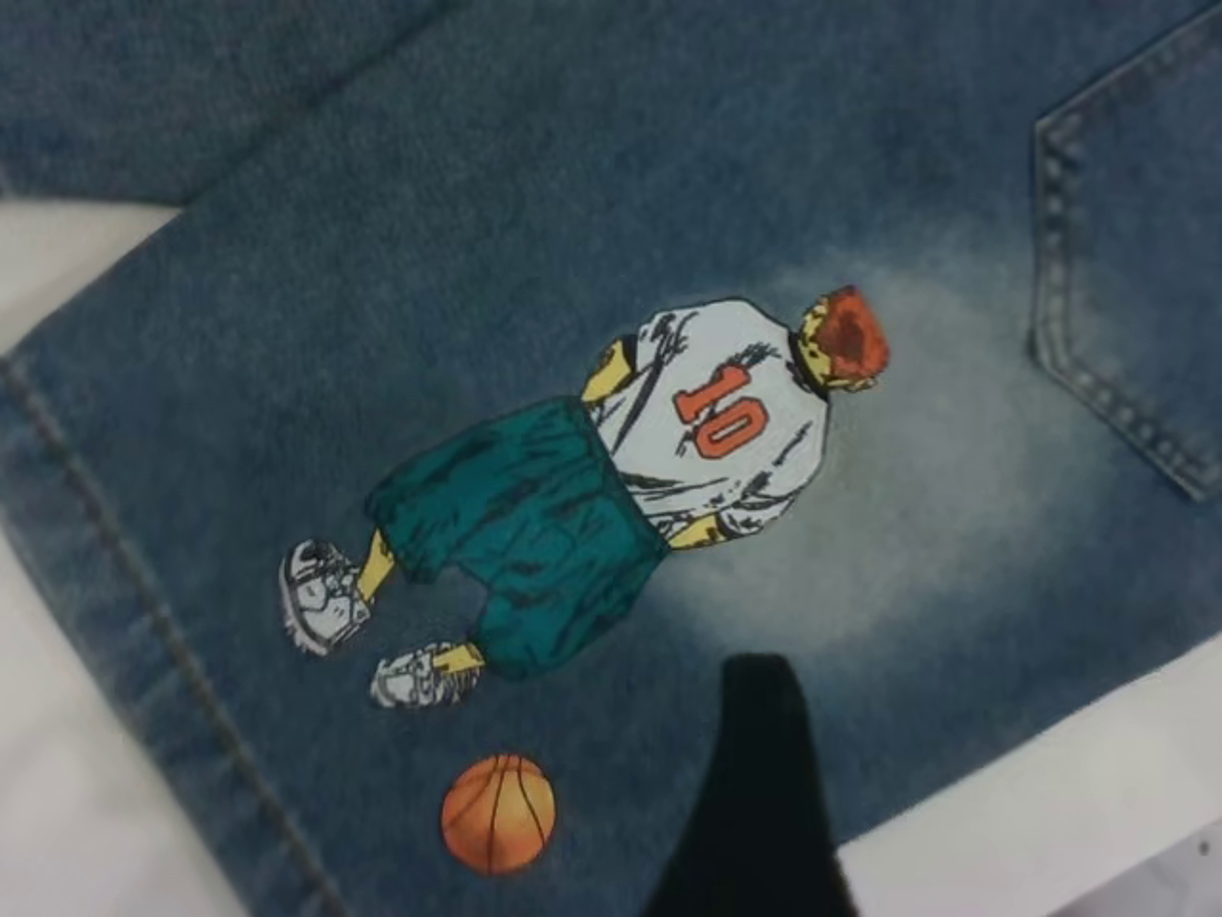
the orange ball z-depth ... 0.264 m
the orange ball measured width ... 0.026 m
